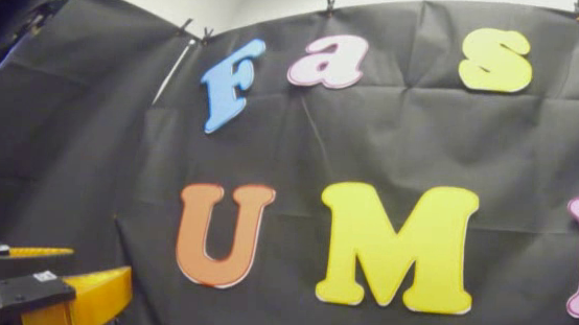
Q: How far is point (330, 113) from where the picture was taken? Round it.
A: Depth: 88 centimeters.
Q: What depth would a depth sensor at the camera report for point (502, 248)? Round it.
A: It's about 58 centimeters away.
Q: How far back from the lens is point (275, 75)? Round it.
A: About 101 centimeters.
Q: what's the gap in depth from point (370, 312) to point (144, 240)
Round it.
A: 39 centimeters, approximately.
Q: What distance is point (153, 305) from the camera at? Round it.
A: It's 94 centimeters away.
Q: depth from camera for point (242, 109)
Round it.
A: 102 centimeters or so.
